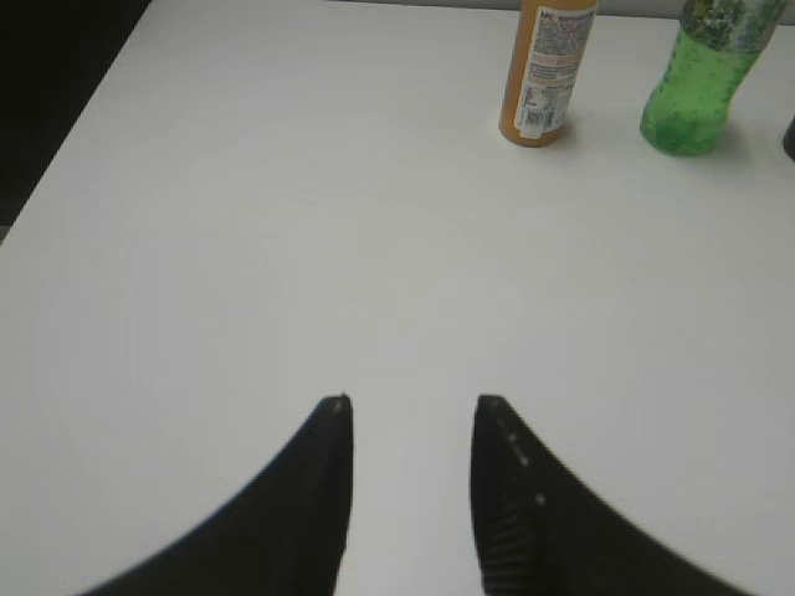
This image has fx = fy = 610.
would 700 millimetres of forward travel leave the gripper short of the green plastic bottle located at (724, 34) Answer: No
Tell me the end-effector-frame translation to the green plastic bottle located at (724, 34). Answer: Right: 0.21 metres, up: 0.08 metres, forward: 0.34 metres
